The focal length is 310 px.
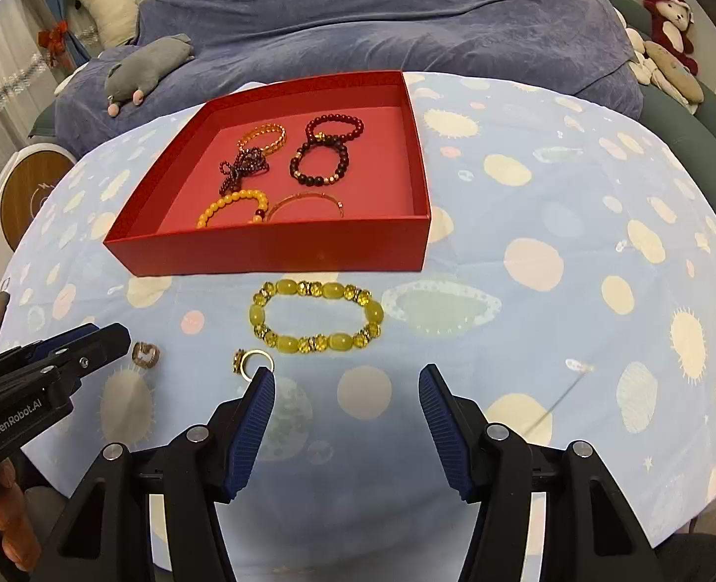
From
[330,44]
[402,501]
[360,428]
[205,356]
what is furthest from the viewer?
[330,44]

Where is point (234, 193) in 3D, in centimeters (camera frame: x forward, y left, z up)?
(25.0, 11.0, 8.8)

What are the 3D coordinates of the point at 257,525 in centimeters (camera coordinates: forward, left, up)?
(12.3, 5.3, -12.6)

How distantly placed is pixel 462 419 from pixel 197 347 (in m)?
0.171

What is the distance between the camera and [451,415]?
8.6cm

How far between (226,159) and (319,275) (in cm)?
20.4

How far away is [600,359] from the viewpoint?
14.9cm

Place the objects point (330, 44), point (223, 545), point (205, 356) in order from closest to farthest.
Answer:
point (223, 545)
point (205, 356)
point (330, 44)

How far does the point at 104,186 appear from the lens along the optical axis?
13.15 inches

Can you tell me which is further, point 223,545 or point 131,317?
point 131,317

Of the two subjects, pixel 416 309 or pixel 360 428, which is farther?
pixel 416 309

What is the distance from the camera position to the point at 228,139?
0.319 m

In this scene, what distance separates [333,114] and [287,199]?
15.4 cm

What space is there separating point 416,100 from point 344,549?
42.8 cm

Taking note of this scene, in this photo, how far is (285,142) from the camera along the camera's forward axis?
0.296m

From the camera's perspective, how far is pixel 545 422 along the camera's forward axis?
13.7 cm

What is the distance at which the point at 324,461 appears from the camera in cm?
14.2

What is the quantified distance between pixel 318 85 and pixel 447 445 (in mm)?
360

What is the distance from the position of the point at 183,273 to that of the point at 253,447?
0.174 m

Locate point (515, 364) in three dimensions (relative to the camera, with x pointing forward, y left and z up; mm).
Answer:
(158, -91, -42)

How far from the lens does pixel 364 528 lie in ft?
0.396

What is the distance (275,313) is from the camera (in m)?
0.190

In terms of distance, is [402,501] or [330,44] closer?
[402,501]
